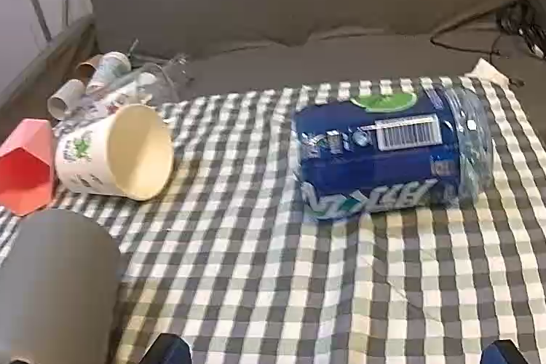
### If one arm comes in from the left edge of the photo and another from the right, which arm is farther from the white paper cup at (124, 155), right or left?
A: right
B: left
A

### Sweeping the blue-labelled bottle at (403, 148) farther from the white paper cup: fingers go on which side of the blue-labelled bottle at (403, 148), left or right, in the camera view?
A: left
B: right
A

